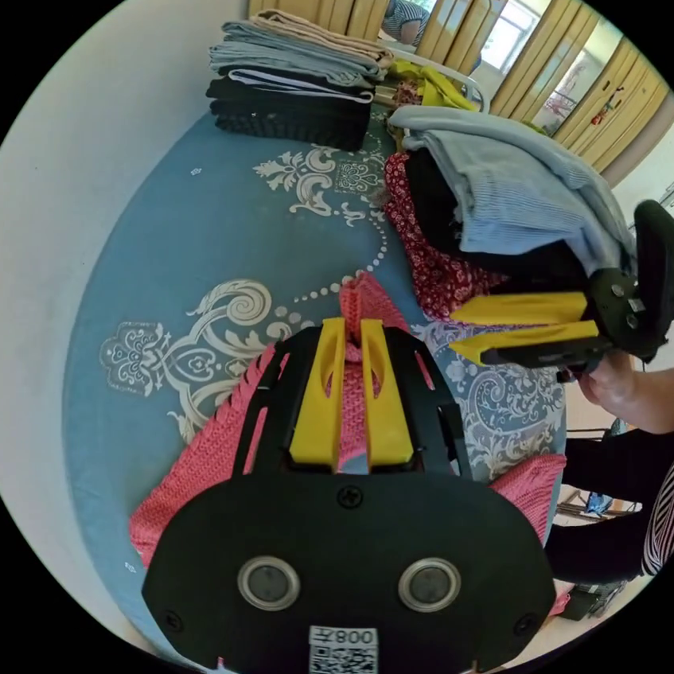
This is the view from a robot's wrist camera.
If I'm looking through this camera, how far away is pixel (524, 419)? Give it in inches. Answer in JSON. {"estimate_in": 11.8}
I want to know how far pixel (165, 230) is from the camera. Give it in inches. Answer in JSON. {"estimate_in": 11.8}
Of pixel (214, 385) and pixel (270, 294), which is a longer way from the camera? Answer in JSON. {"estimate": "pixel (270, 294)"}
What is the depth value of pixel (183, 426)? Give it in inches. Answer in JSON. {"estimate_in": 9.4}
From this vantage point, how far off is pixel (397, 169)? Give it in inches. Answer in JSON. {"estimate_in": 9.9}
